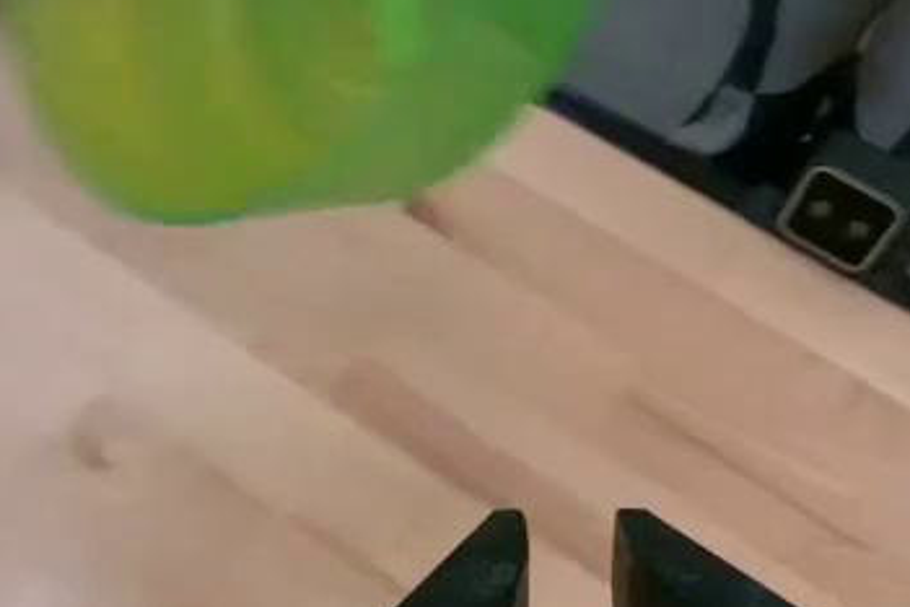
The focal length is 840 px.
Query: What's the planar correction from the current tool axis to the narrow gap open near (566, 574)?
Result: right: 0.014 m, then down: 0.114 m
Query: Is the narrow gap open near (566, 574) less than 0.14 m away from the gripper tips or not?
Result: no
